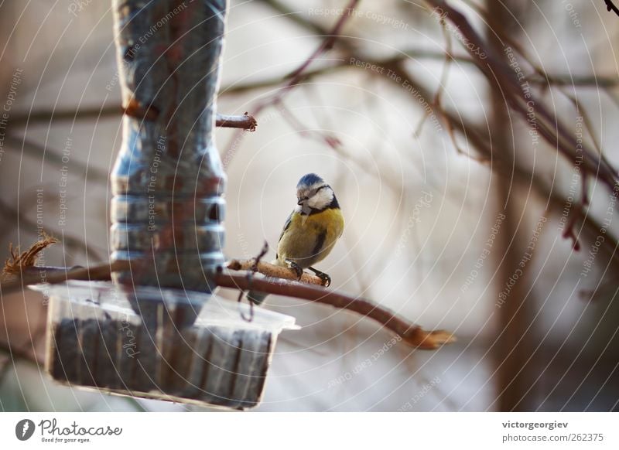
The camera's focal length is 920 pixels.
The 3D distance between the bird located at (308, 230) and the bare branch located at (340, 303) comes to 2.3 inches.
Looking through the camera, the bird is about 25.9 inches away.
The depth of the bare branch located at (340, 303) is 25.0 inches.
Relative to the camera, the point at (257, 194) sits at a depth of 26.1 inches.
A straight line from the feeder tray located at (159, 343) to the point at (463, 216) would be 10.0 inches long.
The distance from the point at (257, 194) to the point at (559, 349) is 10.8 inches.
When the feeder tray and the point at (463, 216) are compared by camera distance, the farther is the point at (463, 216).
